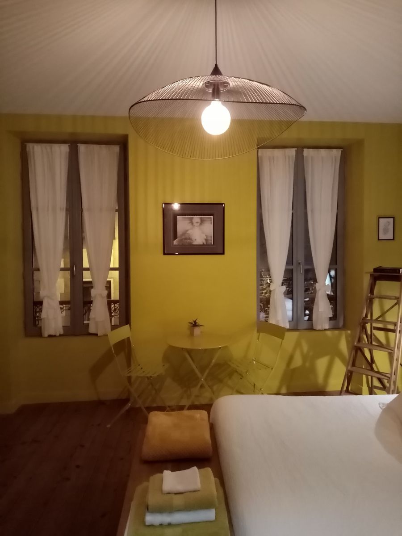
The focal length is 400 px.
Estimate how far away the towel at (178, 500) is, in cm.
156.2
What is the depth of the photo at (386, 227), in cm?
414.1
